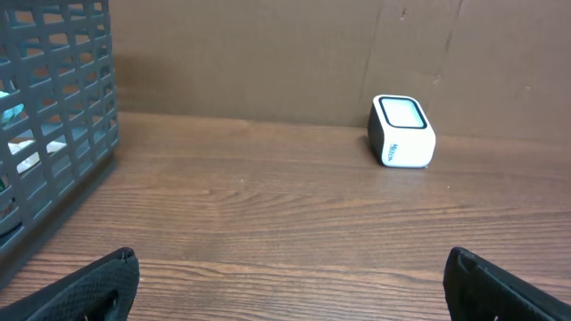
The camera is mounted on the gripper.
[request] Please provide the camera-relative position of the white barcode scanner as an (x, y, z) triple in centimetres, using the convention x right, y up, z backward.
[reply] (18.7, 4.5, -46.6)
